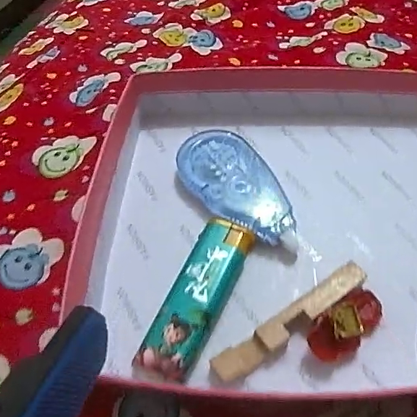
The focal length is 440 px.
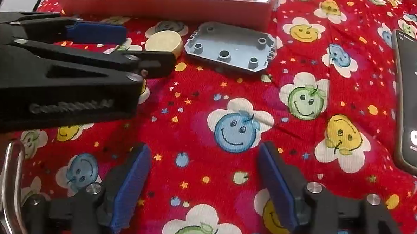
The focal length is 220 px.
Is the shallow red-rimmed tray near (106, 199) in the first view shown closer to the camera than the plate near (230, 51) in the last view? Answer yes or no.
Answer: no
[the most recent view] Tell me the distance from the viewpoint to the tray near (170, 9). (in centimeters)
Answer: ~19 cm
